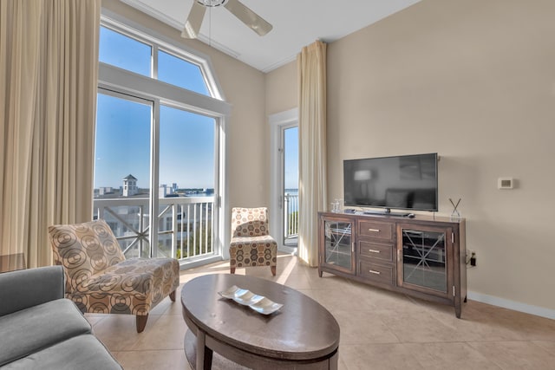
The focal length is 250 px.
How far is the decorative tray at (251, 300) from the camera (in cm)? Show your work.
Edges: (225, 289), (277, 311)
Actual span ≈ 33.4 cm
Apparent span = √((277 - 225)² + (311 - 289)²) = 56 px
Depth = focal length · actual span / apparent span = 250 · 33.4 / 56 = 149.1 cm
